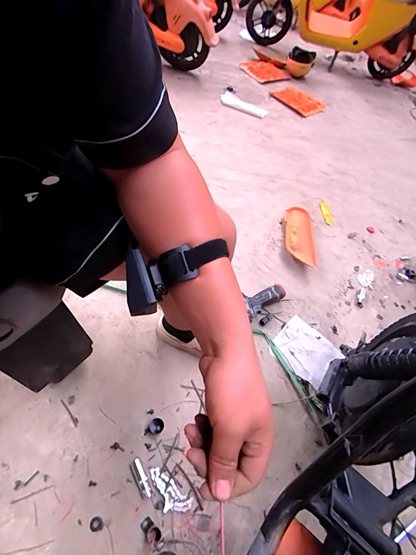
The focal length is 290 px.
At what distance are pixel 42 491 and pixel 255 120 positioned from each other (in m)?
1.927

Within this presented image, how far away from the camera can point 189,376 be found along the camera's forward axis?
0.820 m

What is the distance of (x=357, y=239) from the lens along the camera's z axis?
1.345 meters

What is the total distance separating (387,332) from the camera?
2.597 feet

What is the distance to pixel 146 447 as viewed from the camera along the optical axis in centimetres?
70.5

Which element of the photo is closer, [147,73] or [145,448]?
[147,73]

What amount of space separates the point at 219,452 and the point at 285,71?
2.605 meters

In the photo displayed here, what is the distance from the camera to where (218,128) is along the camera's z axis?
5.771ft

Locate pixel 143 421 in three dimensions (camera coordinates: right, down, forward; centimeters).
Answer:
(-16.8, 37.1, 73.7)

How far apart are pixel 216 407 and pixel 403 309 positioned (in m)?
1.192

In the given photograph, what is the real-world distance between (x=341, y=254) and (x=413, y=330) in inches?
24.70

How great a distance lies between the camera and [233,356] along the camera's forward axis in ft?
0.865

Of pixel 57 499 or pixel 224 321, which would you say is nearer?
pixel 224 321

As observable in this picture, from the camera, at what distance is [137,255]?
316 mm

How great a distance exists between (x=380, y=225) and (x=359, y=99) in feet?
3.943

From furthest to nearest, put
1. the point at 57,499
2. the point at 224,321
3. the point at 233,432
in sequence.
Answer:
the point at 57,499 > the point at 224,321 > the point at 233,432

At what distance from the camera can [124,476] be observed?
2.171ft

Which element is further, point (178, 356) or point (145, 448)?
point (178, 356)

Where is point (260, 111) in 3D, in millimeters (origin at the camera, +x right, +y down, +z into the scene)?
(324, -1019, 1746)

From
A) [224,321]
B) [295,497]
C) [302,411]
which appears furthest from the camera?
[302,411]

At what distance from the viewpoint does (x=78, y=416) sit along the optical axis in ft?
2.343

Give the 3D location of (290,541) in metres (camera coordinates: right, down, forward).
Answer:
(0.135, 0.430, 0.465)

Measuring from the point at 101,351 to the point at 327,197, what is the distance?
1349mm
